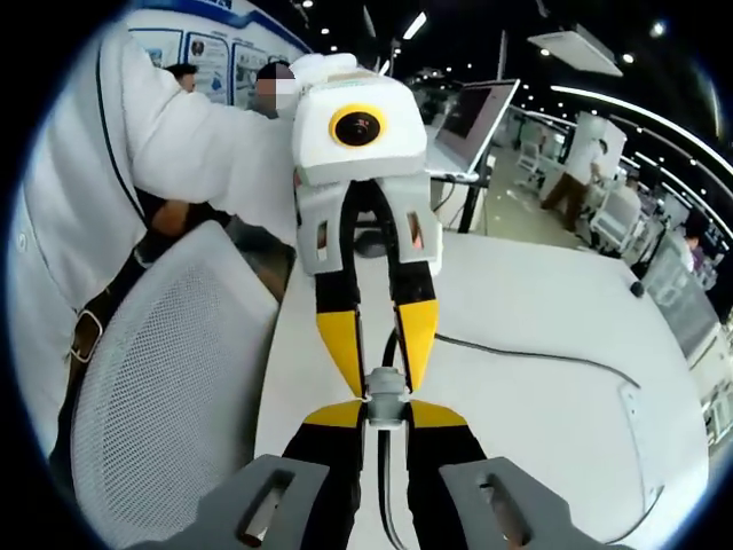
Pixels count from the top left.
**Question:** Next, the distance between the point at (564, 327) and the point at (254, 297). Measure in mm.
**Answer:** 526 millimeters

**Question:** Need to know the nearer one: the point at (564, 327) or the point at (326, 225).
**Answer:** The point at (326, 225)

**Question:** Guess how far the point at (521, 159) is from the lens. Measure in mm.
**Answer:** 3195 millimeters

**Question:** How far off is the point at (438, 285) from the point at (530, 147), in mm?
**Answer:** 4273 millimeters

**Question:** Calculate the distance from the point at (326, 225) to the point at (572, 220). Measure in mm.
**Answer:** 3585 millimeters

